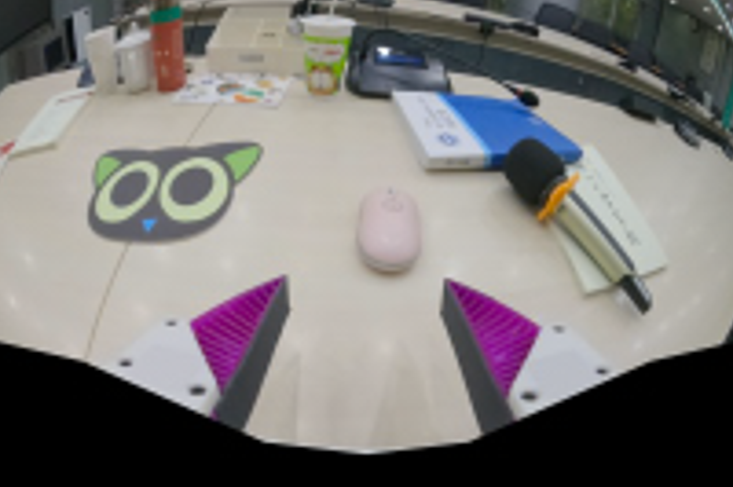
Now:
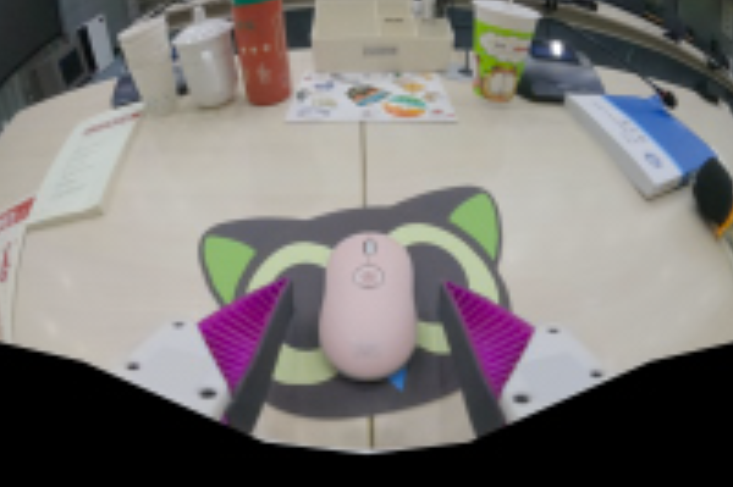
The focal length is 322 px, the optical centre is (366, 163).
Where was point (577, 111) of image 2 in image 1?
[395, 104]
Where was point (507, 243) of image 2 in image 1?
[256, 175]
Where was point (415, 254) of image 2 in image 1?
[190, 170]
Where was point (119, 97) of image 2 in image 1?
[84, 80]
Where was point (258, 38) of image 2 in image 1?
[162, 46]
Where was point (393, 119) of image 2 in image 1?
[235, 103]
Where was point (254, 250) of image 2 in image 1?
[119, 163]
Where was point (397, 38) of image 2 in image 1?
[266, 48]
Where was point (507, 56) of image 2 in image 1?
[320, 58]
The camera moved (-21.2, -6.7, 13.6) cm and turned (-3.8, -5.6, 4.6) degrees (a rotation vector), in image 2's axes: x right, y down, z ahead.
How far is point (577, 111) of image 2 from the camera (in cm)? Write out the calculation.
In image 1: (395, 104)
Lens distortion: too large to triangulate
Depth by eye ≈ 38.6 cm
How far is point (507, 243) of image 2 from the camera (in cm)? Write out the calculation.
In image 1: (256, 175)
Lens distortion: too large to triangulate
Depth by eye ≈ 23.8 cm
